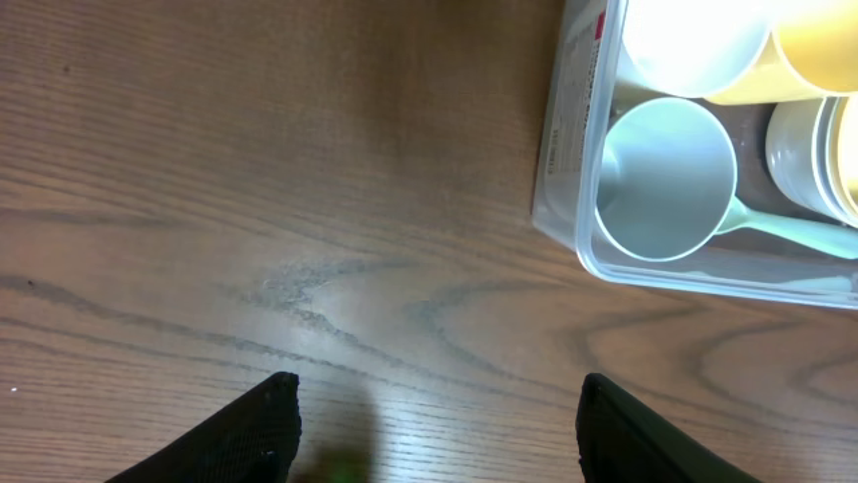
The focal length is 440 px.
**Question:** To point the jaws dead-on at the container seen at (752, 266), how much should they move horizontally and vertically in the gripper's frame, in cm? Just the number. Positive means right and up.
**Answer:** (23.2, -8.1)

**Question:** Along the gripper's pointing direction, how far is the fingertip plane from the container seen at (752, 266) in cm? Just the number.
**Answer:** 20.2

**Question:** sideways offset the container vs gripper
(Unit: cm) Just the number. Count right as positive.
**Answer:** 23.2

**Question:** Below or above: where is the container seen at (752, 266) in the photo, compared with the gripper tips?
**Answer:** above

